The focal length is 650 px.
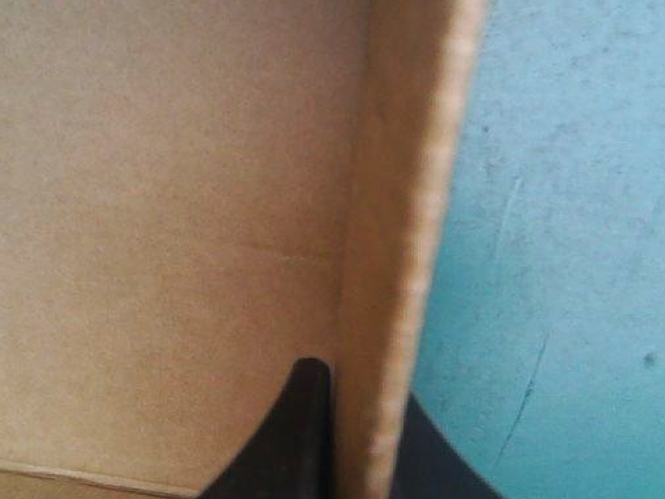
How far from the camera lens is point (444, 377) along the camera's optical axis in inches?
8.06

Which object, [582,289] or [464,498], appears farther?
[582,289]

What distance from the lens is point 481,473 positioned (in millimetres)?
208

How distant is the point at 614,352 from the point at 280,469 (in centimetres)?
14.9

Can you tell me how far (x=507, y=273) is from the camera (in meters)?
0.198

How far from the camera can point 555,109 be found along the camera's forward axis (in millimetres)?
190

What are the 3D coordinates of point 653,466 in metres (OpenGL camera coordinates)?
(0.100, -0.067, -0.204)

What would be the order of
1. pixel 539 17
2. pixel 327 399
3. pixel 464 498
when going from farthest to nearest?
pixel 539 17 → pixel 327 399 → pixel 464 498

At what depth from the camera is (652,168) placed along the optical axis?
19.1 centimetres

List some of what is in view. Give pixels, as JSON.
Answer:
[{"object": "wall", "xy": [415, 187]}]

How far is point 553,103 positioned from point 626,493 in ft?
0.404

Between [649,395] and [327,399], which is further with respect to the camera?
[649,395]

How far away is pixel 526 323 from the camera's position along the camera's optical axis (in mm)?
200

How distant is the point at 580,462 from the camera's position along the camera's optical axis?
206 millimetres

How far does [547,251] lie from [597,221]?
0.017 metres

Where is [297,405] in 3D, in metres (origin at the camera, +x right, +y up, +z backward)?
(-0.005, -0.024, -0.100)

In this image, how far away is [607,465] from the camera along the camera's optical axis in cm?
20.5

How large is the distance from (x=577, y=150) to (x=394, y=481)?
141mm
